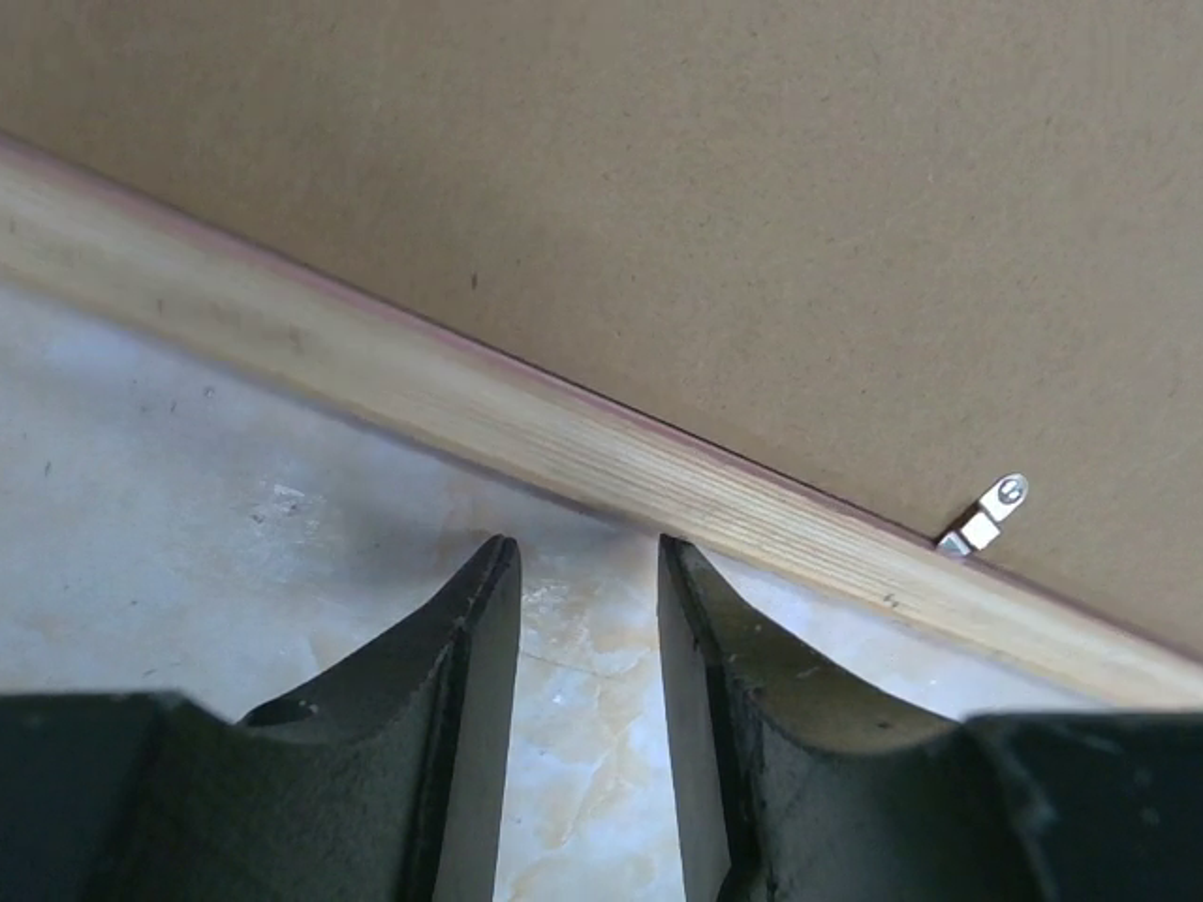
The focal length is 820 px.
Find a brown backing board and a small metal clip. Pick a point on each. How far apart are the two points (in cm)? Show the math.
Brown backing board: at (942, 243), depth ~ 14.2 cm
Small metal clip: at (976, 527), depth ~ 16.8 cm
Difference in the image plane ~ 5.5 cm
Depth difference = 16.8 - 14.2 = 2.6 cm
Distance = sqrt(difference in the image plane**2 + depth difference**2) = sqrt(5.5**2 + 2.6**2) = 6.1 cm
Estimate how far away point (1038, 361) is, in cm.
15.6
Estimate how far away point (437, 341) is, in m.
0.134
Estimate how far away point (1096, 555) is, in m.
0.177
